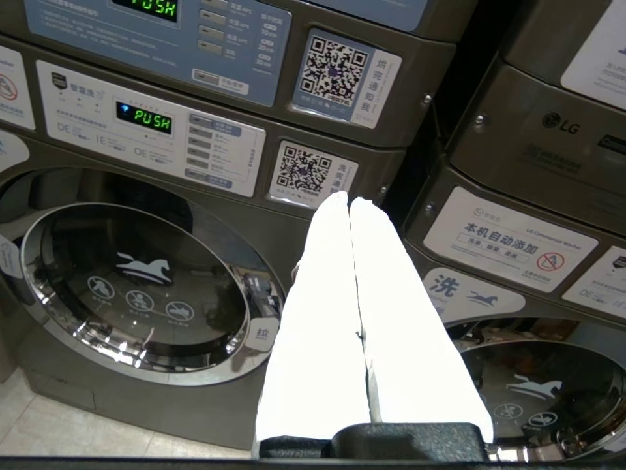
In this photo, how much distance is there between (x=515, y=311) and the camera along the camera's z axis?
25.40 inches

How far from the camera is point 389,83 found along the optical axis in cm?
46.9

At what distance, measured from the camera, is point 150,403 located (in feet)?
3.400

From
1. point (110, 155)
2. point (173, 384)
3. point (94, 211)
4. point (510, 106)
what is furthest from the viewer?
point (173, 384)

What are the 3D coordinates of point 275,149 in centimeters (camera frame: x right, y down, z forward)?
(-4.8, -10.7, 53.5)

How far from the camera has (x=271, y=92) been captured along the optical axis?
48.5cm

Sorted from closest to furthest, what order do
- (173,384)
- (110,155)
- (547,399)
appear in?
(110,155)
(547,399)
(173,384)

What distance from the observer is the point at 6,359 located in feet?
3.587

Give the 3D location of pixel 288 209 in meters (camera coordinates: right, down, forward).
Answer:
(-0.036, -0.036, 0.598)

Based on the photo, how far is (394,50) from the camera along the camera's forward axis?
444mm

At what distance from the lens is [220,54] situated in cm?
46.3

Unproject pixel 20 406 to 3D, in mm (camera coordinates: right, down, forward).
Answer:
(-780, 456, 1117)

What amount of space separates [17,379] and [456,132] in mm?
1288

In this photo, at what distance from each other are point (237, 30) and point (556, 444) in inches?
38.52

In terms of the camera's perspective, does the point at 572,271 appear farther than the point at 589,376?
No

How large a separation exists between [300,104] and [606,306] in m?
0.509

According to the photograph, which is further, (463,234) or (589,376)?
(589,376)

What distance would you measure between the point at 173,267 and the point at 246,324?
170 mm

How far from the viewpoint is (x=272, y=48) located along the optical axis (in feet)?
1.484

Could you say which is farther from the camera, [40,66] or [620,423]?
[620,423]

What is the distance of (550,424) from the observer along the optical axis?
85.0 cm

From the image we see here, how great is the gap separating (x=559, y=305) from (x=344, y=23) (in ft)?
1.604

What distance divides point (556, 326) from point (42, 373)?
1.137m
